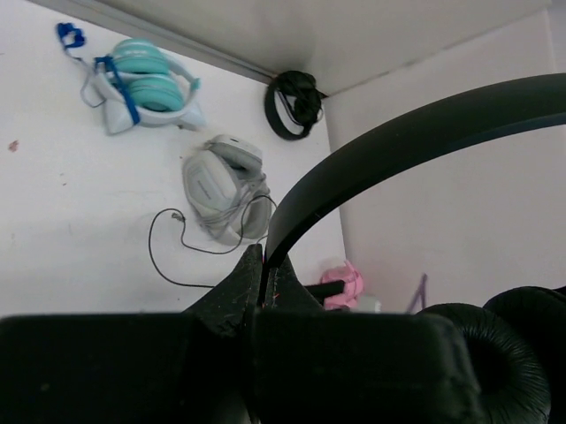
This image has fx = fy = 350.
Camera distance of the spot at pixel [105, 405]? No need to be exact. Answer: 3 cm.
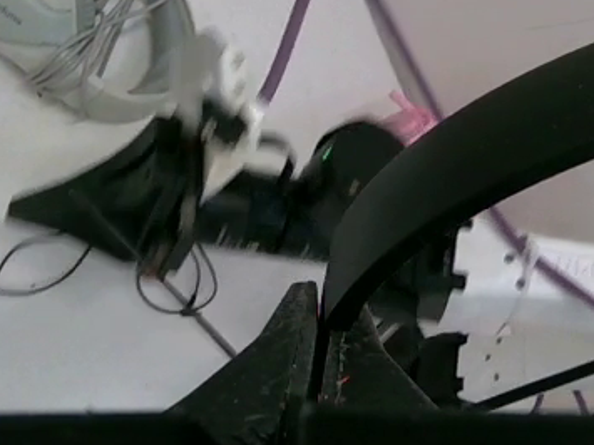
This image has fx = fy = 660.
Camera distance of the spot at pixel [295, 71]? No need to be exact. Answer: 79 cm.
